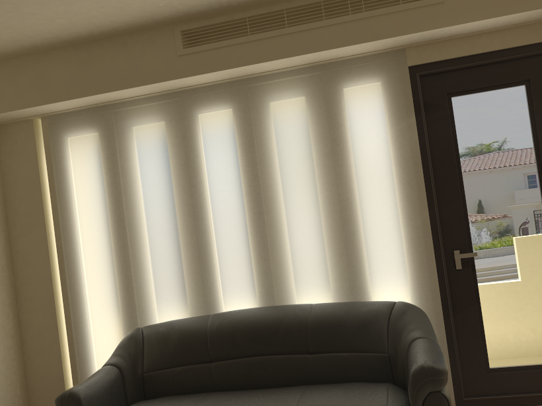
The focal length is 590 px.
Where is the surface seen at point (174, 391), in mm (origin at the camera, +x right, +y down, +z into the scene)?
(-652, 1277, 3959)

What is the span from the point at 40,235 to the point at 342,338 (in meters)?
2.58

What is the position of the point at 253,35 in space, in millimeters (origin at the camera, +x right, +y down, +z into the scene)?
(-120, -1155, 4052)

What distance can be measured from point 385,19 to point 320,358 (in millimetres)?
2257

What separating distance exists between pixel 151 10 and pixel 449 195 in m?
2.38

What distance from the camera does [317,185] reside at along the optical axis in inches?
166

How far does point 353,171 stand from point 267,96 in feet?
2.78

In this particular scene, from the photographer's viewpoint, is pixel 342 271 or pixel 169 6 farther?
pixel 342 271

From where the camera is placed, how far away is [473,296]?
4.03 metres

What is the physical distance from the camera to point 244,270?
433 centimetres

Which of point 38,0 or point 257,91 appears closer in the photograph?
point 38,0

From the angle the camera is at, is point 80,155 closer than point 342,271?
No

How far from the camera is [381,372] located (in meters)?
3.67

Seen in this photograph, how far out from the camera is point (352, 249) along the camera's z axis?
164 inches

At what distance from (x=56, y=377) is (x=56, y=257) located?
0.96 meters

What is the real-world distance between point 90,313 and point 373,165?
2466 mm

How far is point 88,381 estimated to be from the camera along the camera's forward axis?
374cm

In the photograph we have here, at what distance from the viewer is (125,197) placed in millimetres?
4551

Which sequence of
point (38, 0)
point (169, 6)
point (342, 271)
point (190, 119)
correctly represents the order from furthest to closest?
point (190, 119)
point (342, 271)
point (169, 6)
point (38, 0)

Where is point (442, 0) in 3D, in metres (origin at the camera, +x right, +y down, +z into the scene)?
(1.10, -1.30, 3.78)

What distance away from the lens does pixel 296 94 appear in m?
4.28

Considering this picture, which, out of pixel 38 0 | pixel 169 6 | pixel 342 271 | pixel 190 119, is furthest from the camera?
pixel 190 119

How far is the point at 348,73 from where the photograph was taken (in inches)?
165
